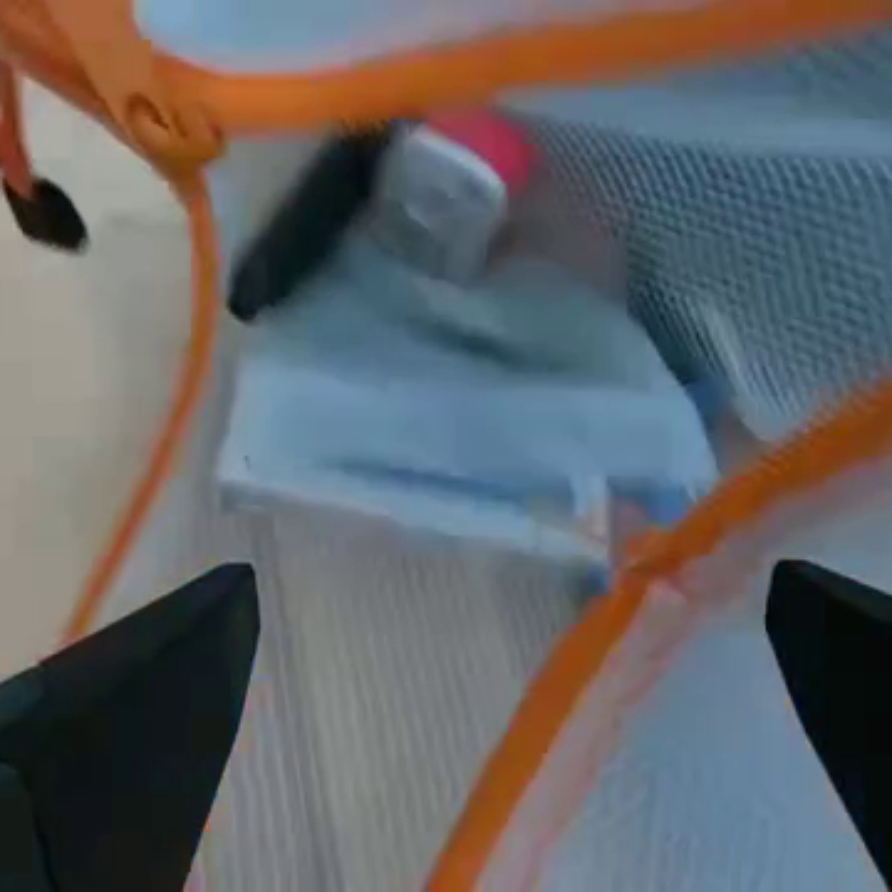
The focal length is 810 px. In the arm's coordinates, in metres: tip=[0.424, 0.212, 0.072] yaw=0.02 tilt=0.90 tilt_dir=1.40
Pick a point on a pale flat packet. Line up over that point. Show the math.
Pale flat packet: pixel (454, 407)
Where the gripper would land: (391, 708)
Error right in the picture ≈ 0.013 m
Error up in the picture ≈ 0.075 m
Picture right, in the arm's axes = (cos(yaw), sin(yaw)) = (cos(0.02), sin(0.02)) = (1.000, 0.020)
Picture up, in the arm's axes = (-sin(yaw), cos(yaw)) = (-0.020, 1.000)
Move = error right * picture right + error up * picture up = 0.013 * (1.000, 0.020) + 0.075 * (-0.020, 1.000) = (0.011, 0.075) m
New position = tip + move = (0.424, 0.212) + (0.011, 0.075) = (0.435, 0.287) m
Length of the move = sqrt(0.011^2 + 0.075^2) = 0.076 m
Lined up before moving (within 0.02 m)? 0.076 >= 0.02, so no
